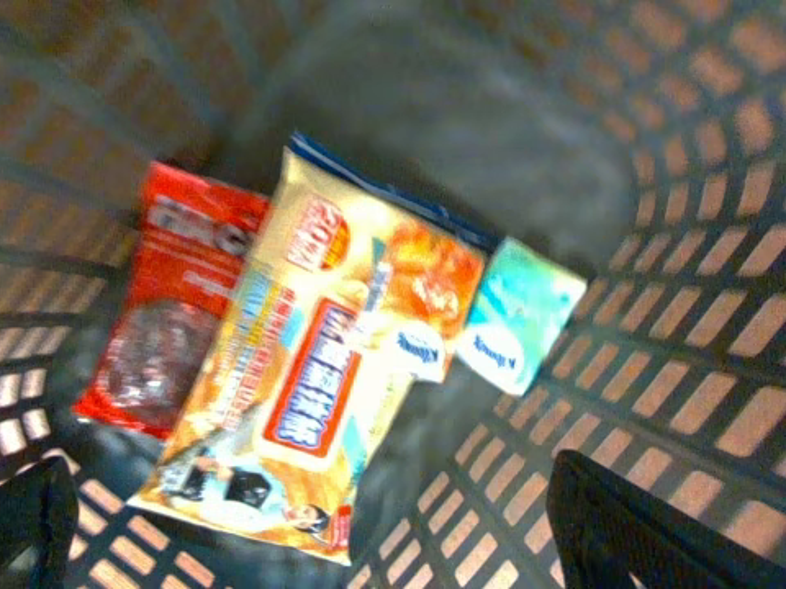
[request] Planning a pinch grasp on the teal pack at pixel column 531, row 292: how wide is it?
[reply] 49 millimeters
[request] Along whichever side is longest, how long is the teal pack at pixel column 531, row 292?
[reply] 76 millimeters
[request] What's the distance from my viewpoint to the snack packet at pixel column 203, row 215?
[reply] 293 millimeters
